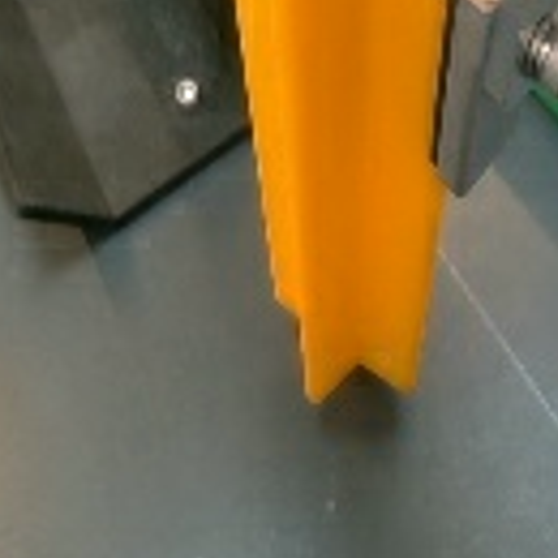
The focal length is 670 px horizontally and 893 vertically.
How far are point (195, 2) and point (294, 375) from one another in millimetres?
147

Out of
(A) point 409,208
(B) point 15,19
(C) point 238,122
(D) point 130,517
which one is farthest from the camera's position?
(B) point 15,19

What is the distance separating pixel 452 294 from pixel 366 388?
0.043 metres

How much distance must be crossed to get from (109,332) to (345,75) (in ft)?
0.496

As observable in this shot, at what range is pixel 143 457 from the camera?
24.1 centimetres

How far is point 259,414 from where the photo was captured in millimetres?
241

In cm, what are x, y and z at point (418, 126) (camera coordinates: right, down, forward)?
(3.1, -2.5, 14.5)

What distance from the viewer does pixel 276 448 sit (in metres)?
0.236

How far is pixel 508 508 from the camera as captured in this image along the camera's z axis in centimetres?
21.9

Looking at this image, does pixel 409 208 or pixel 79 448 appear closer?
pixel 409 208

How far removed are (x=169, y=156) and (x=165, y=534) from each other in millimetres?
112

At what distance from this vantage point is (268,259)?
0.264 metres

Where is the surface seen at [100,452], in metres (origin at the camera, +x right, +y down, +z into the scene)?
(-0.061, 0.044, 0.244)

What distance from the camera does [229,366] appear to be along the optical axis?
0.249 m

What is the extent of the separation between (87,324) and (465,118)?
0.176 metres

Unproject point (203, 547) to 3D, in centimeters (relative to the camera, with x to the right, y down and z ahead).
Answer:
(-2.4, 6.4, 22.7)

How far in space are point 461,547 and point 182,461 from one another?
9.5 cm

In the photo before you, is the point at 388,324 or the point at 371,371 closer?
the point at 388,324

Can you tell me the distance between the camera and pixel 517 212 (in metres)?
0.257

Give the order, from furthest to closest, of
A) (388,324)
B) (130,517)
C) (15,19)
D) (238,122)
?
(15,19) > (238,122) > (130,517) > (388,324)

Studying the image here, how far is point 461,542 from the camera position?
0.217 meters

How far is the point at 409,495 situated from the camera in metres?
0.224
